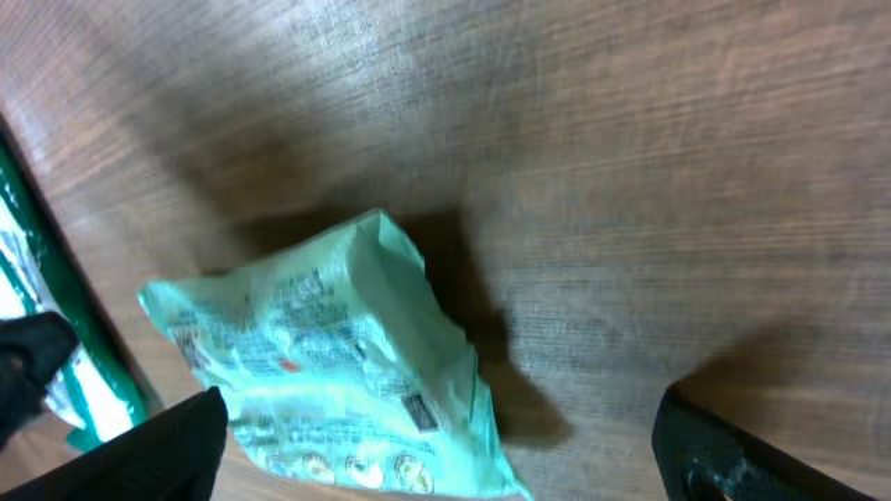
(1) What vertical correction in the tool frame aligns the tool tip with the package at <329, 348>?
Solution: 0.007 m up
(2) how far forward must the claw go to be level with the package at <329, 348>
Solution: 0.013 m
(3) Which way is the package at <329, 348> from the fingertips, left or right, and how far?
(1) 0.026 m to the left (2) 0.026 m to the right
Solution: 1
